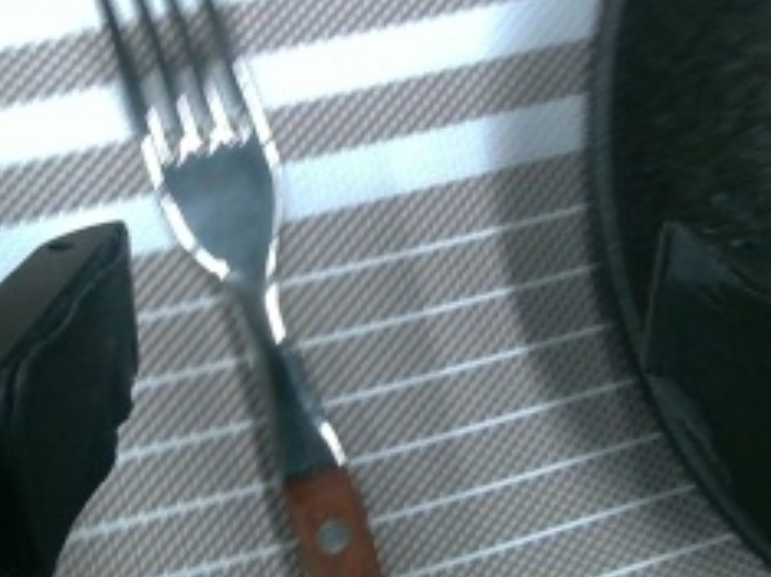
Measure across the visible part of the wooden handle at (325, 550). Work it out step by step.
Actual size ≈ 1.3 cm
Opposite edges: (302, 558), (367, 537)
Size in pixels = √((367 − 302)² + (558 − 537)²) = 68 px
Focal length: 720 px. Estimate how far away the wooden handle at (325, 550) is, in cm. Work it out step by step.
Depth = focal length × actual size ÷ size in pixels = 720 × 1.3 ÷ 68 = 13.8 cm
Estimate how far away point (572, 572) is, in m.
0.15
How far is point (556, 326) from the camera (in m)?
0.15
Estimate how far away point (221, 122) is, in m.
0.14
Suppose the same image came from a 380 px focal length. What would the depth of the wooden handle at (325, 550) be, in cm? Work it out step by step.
Depth = focal length × actual size ÷ size in pixels = 380 × 1.3 ÷ 68 = 7.3 cm
